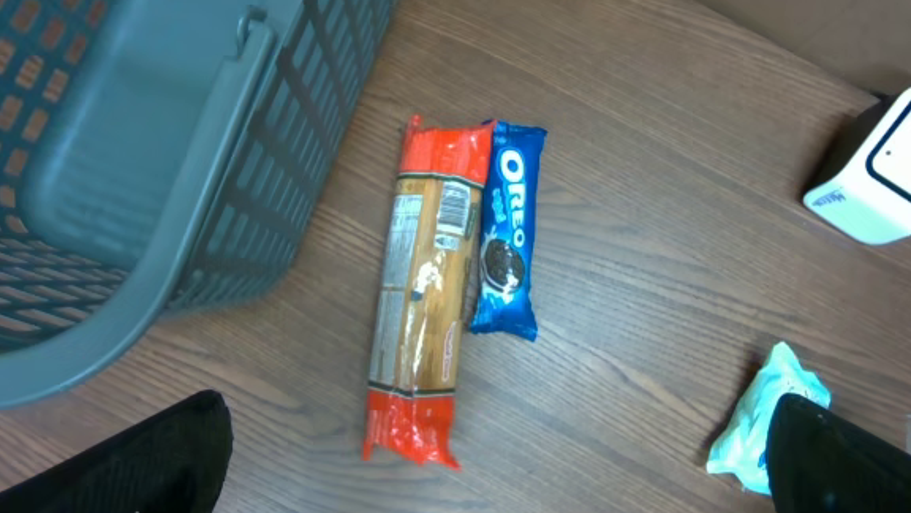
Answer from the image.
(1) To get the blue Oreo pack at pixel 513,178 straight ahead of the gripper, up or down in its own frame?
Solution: down
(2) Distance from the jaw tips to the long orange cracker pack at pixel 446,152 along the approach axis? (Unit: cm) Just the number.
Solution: 36.0
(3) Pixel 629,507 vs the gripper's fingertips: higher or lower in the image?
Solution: lower
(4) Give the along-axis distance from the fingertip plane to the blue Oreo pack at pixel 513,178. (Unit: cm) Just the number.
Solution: 36.0
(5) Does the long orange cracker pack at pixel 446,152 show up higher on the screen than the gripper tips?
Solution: yes
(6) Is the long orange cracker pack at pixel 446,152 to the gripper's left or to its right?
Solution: left
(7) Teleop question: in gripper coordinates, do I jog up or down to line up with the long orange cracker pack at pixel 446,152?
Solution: down
